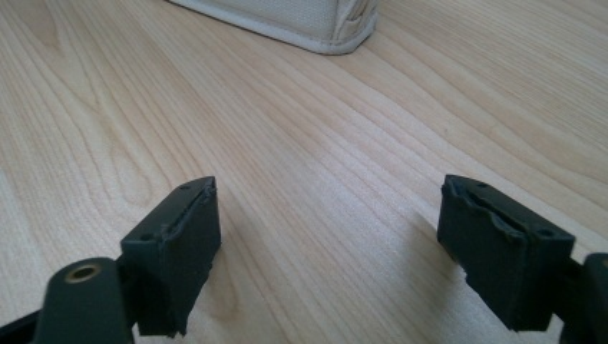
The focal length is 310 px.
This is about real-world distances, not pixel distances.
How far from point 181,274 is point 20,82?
14.0 cm

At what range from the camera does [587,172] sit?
11.5 centimetres

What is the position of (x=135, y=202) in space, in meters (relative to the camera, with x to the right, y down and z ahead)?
(-0.058, 0.010, 0.108)

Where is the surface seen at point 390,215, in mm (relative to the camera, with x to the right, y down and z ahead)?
(30, 15, 106)

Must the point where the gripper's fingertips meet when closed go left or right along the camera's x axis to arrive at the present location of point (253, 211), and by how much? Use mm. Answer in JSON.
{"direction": "left", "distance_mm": 26}

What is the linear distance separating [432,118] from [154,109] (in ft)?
0.378

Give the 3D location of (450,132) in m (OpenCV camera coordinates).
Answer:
(0.059, -0.016, 0.124)

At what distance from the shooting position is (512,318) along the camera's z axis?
0.199 feet

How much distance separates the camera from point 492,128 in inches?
4.93

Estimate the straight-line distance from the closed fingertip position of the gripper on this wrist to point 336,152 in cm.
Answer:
1.8

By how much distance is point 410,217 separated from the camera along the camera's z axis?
10.6 cm

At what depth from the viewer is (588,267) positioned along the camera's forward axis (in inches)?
2.05

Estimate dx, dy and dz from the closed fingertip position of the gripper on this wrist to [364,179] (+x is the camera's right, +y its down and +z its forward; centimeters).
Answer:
(1.4, -0.6, 0.1)

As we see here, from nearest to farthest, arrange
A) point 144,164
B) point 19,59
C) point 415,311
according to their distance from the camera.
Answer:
point 415,311
point 144,164
point 19,59

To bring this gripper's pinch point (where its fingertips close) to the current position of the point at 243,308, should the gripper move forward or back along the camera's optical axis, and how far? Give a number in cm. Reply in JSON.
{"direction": "back", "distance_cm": 2.1}

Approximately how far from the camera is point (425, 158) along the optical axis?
118mm

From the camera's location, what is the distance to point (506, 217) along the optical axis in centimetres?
6.5

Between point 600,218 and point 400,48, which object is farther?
point 400,48

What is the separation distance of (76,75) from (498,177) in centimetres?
18.2

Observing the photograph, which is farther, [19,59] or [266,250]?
[19,59]

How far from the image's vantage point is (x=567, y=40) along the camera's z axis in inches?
6.00

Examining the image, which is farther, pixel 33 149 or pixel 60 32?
pixel 60 32

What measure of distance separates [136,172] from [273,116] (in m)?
0.056

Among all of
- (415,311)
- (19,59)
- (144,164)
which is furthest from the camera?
(19,59)

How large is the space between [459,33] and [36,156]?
0.194 m

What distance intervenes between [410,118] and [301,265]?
0.075 metres

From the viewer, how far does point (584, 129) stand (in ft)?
0.410
